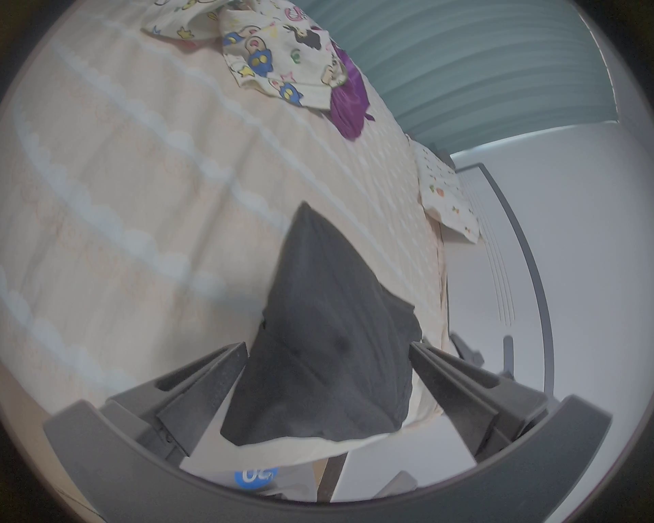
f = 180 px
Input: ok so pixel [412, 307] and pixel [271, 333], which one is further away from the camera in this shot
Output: Pixel [412, 307].
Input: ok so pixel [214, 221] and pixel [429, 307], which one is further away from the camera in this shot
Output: Pixel [429, 307].
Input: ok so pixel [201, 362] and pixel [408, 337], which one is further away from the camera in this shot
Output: Pixel [408, 337].
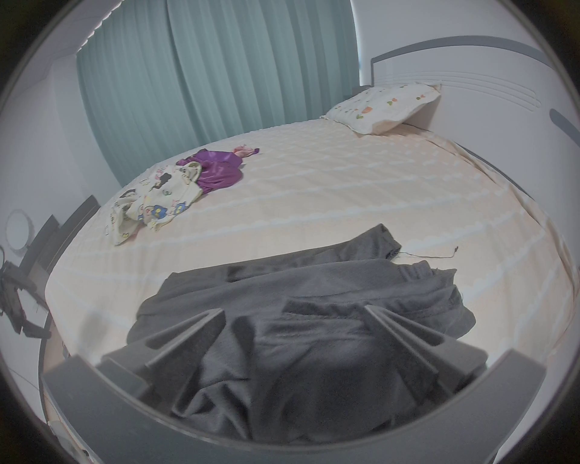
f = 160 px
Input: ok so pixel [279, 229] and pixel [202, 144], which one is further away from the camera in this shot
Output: Pixel [202, 144].
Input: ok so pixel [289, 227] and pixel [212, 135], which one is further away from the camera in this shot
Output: Pixel [212, 135].
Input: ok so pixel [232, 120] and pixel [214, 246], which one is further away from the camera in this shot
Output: Pixel [232, 120].
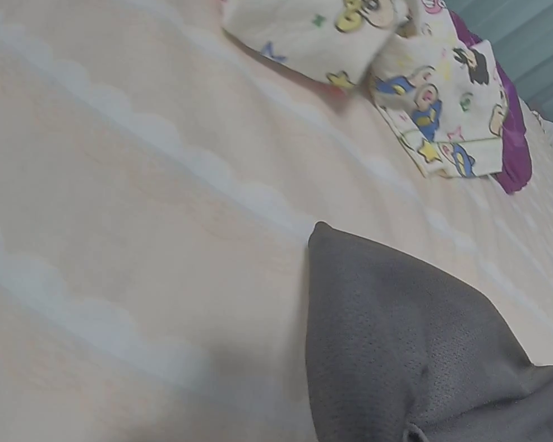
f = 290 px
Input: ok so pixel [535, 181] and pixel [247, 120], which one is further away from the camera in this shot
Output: Pixel [535, 181].
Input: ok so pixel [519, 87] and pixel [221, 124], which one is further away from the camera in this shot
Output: Pixel [519, 87].
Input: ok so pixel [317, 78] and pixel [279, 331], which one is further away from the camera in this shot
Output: Pixel [317, 78].
